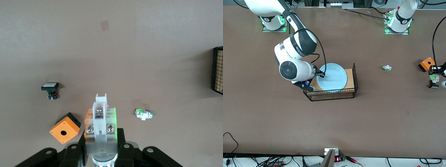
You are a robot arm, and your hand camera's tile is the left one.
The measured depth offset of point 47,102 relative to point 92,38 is 7.1 cm.
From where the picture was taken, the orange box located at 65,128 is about 47.9 cm away.
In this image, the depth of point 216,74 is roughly 47.7 cm.
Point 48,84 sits 47.8 cm from the camera.
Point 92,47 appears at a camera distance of 45.1 cm.
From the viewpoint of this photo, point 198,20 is 43.1 cm away.
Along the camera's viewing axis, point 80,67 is 47.2 cm out.
